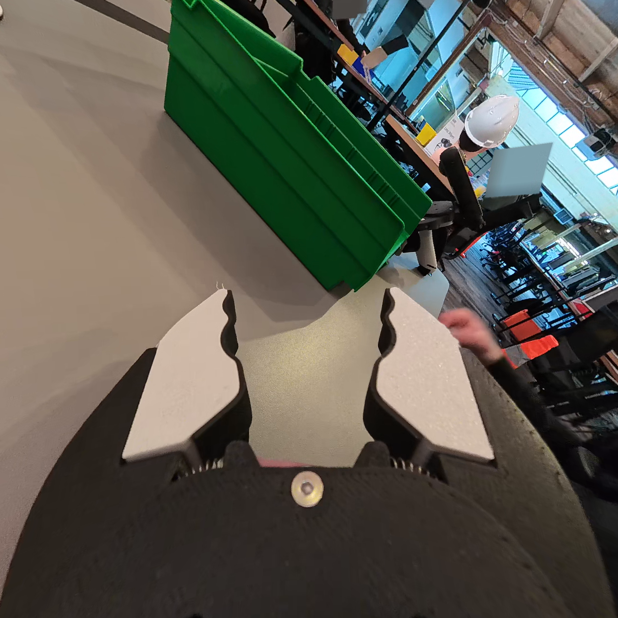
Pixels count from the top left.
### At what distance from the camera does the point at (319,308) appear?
around 0.253 metres

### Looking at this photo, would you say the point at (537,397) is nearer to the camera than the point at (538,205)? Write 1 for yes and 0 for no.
1

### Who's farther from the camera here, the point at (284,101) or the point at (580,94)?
the point at (580,94)

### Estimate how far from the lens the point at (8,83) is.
around 0.182 metres

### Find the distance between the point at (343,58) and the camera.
around 2.573 metres

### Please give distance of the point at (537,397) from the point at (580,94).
around 7.603 metres

